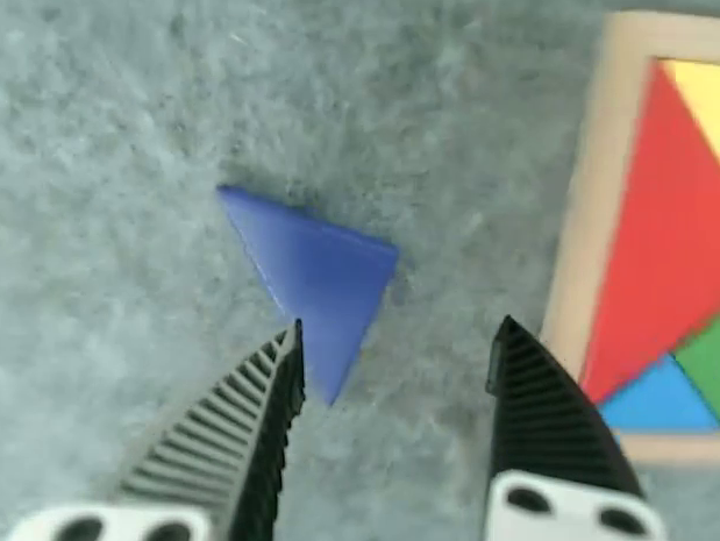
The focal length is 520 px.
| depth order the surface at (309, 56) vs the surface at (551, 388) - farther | the surface at (309, 56) |
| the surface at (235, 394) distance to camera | 10 centimeters |
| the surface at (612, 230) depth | 14 centimeters |
